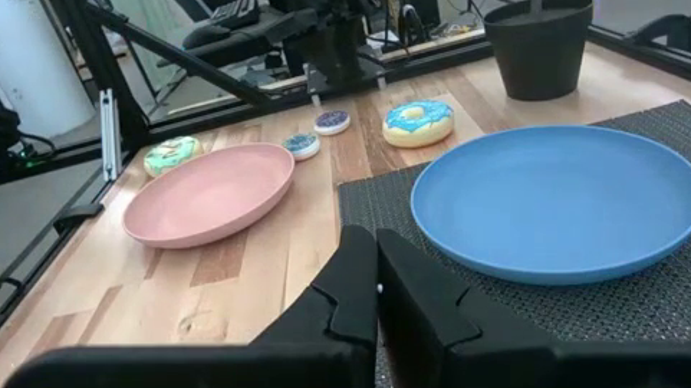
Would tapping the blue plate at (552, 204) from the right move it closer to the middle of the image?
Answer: Yes.
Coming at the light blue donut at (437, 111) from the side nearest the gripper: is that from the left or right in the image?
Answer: Left.
